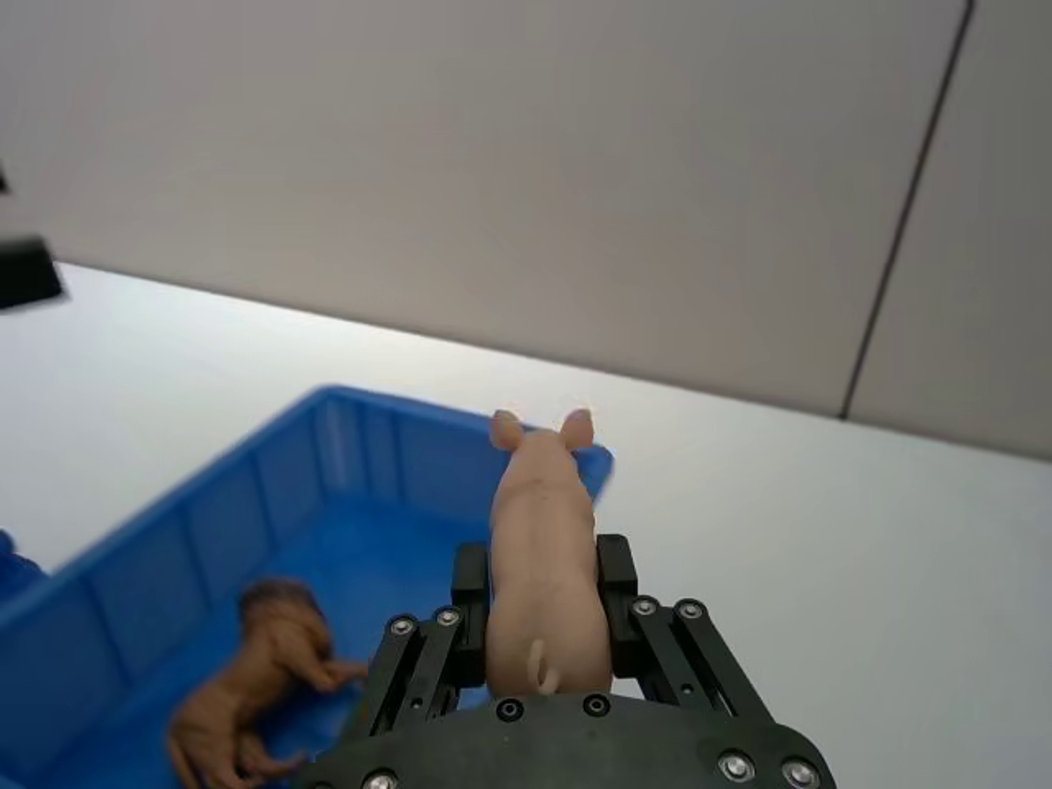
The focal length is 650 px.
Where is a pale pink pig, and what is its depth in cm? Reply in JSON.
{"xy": [546, 633], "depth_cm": 13.6}
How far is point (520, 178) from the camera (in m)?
0.514
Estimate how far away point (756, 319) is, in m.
0.495
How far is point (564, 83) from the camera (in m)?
0.470
